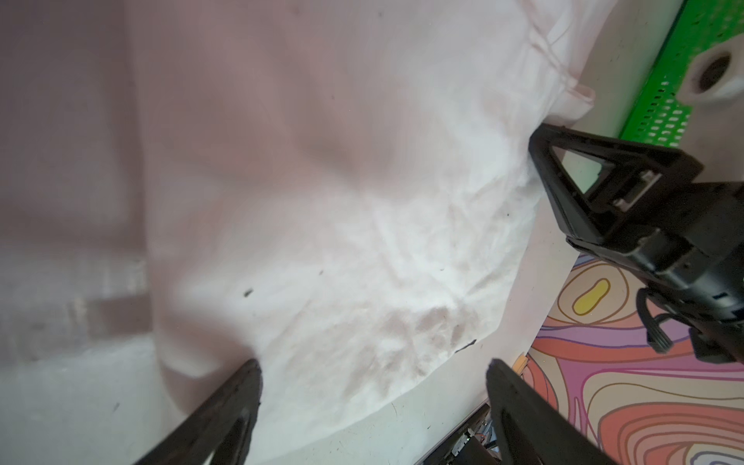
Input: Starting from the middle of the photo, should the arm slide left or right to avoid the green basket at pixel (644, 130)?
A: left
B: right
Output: A: left
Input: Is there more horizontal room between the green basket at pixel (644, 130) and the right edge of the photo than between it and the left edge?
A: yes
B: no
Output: B: no
